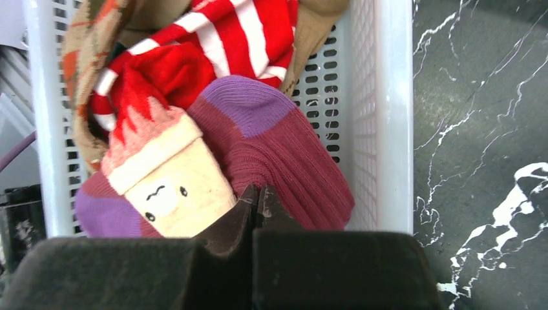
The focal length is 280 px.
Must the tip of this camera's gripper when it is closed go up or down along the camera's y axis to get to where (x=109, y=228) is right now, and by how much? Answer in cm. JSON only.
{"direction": "down", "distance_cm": 3.3}

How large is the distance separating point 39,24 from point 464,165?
1.080 ft

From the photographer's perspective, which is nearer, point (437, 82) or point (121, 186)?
point (121, 186)

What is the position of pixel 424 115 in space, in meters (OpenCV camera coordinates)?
(0.111, -0.031, 0.205)

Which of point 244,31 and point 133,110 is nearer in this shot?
point 133,110

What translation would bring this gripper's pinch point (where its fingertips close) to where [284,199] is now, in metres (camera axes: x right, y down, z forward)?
(0.014, 0.007, 0.017)

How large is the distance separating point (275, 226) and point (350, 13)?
0.183 meters

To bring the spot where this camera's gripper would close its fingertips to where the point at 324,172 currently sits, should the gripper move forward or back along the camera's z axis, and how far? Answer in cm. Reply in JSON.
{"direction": "forward", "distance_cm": 2.5}

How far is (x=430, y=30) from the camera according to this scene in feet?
0.651

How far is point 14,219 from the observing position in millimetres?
218

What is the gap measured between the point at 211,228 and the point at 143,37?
16.6cm

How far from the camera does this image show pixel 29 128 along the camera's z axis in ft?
1.339

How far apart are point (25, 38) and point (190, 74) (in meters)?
0.400

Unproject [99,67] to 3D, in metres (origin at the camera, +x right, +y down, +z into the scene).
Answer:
(-0.098, -0.051, 0.156)

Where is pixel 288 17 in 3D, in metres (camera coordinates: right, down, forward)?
(0.009, -0.094, 0.188)

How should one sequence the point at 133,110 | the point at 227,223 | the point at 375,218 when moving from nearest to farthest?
the point at 227,223 < the point at 375,218 < the point at 133,110

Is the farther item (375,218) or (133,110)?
(133,110)

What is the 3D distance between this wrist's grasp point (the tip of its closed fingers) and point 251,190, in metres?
0.017

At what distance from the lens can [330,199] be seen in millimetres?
179

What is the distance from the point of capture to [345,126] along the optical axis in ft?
0.718

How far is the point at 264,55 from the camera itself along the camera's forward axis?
0.631 ft

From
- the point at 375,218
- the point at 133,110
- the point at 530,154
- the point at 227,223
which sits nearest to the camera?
the point at 227,223

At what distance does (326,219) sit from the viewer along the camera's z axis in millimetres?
178

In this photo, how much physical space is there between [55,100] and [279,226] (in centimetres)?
22.8

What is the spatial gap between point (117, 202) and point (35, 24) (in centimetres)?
14.9

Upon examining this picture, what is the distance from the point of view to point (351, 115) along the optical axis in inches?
8.41

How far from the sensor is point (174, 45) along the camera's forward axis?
166 mm
